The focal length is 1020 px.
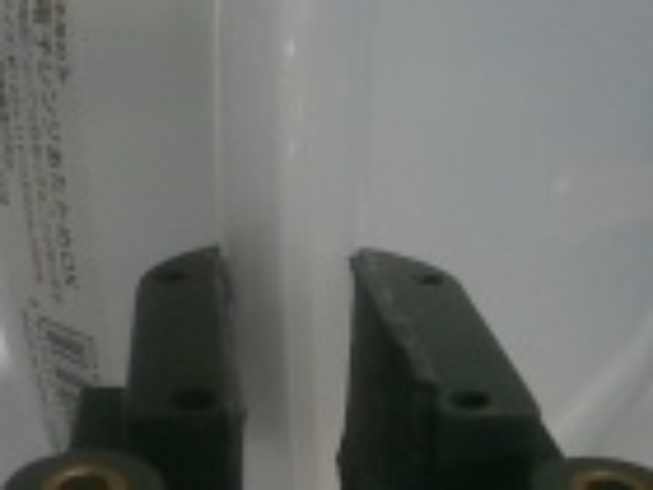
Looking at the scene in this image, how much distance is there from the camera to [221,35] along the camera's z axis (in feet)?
0.375

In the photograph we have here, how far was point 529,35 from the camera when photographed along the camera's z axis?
17.1cm

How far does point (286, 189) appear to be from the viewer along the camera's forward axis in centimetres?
11.6

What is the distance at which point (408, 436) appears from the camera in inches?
3.51

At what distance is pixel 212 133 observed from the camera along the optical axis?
0.124 metres

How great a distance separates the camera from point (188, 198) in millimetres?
133

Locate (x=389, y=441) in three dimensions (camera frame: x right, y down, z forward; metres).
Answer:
(0.006, 0.018, 0.094)

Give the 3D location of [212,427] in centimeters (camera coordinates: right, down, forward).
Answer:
(-1.0, 1.5, 8.3)

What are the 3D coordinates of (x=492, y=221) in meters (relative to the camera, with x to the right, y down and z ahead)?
(0.028, -0.004, 0.178)

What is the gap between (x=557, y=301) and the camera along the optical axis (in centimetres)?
19.0

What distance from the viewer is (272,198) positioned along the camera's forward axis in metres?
0.117

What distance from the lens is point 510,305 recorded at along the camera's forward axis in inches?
7.20
